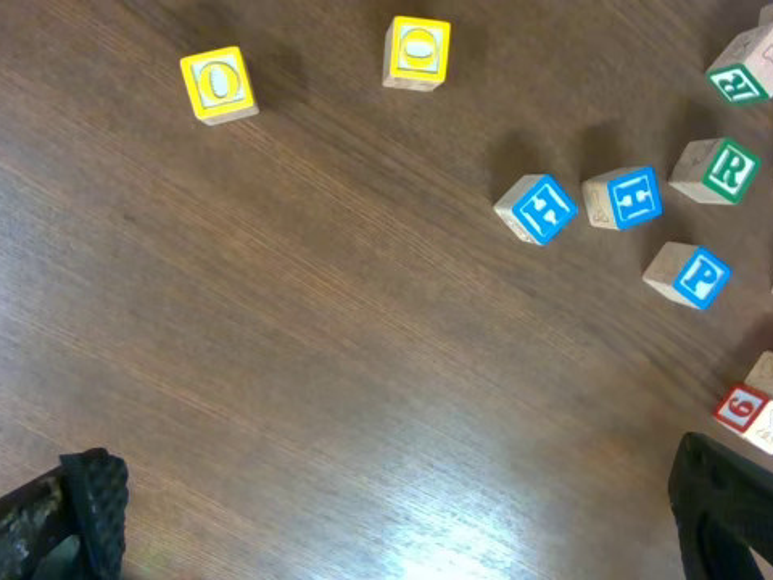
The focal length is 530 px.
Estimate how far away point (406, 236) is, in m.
0.322
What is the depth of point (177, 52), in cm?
28.5
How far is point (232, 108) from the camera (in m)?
0.266
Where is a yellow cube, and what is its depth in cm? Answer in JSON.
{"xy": [214, 73], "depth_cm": 26.2}
